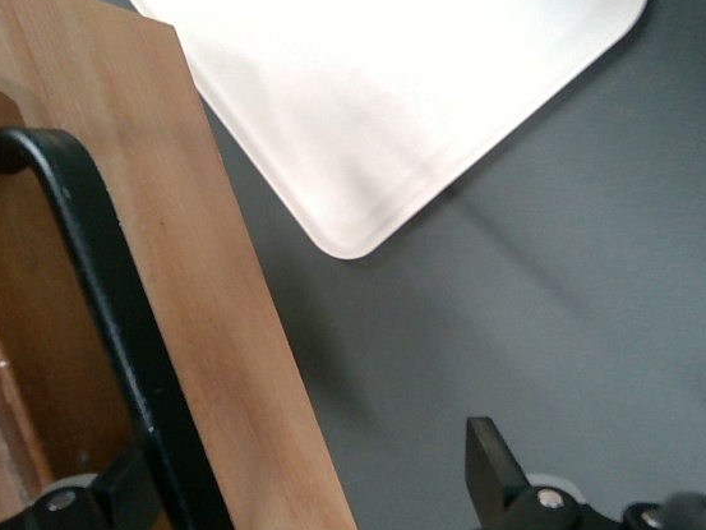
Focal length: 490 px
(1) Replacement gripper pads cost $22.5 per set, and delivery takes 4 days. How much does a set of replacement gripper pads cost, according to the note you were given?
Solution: $22.5 per set
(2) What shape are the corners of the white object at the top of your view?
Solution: Rounded
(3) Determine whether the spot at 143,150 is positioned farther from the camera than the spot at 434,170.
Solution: Nope
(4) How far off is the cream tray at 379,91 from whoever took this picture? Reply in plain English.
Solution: The range from the camera to the cream tray at 379,91 is 34.8 centimetres.
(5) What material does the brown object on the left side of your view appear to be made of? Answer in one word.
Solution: Wood
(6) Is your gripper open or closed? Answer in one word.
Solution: Open
